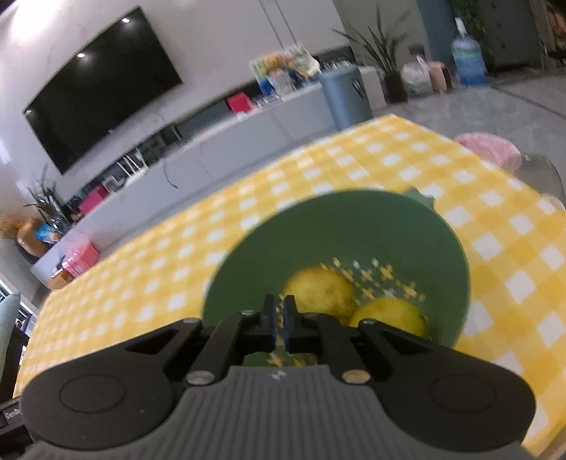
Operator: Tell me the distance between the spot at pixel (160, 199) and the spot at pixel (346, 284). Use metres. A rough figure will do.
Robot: 1.7m
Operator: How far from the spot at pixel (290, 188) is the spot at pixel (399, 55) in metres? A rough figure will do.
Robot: 2.0m
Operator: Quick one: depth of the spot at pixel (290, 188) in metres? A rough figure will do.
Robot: 0.4m
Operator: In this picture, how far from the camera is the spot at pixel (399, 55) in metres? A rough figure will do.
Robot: 1.6m
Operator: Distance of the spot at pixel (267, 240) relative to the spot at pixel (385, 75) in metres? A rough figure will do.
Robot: 1.9m
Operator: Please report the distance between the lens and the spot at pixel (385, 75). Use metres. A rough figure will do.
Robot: 1.5m
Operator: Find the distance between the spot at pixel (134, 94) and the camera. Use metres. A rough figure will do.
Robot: 1.4m
